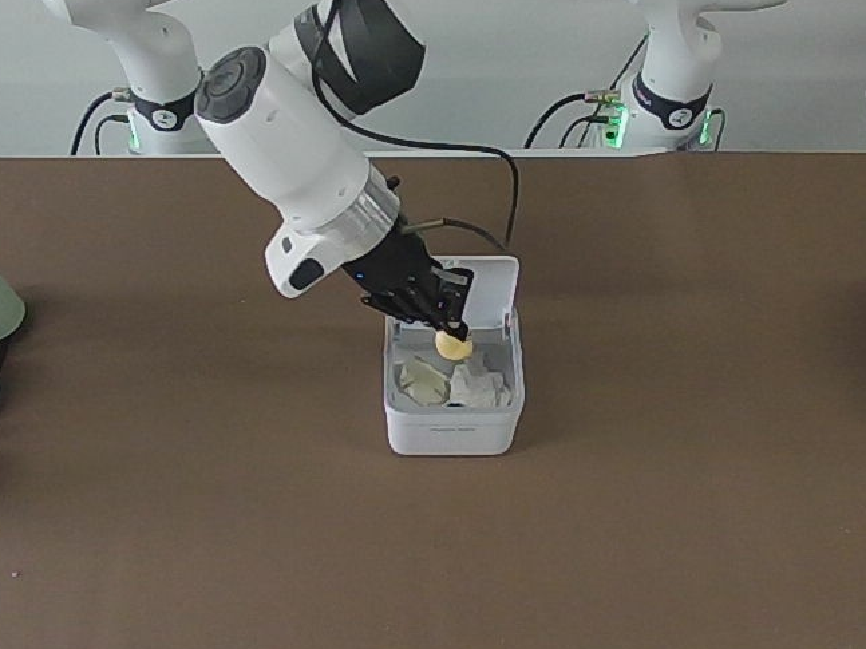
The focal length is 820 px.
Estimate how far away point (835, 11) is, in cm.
181.3
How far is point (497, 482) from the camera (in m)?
0.939
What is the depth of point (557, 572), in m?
0.880
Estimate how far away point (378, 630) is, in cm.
84.1
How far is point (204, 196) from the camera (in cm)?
119.1
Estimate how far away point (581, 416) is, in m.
0.991
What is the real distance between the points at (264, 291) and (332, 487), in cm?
30.3
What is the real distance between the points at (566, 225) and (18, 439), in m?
0.758
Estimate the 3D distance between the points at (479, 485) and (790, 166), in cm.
71.0
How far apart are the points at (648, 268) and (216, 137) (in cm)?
69.2
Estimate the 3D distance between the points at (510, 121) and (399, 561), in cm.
137.7
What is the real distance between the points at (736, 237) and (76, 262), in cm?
91.0
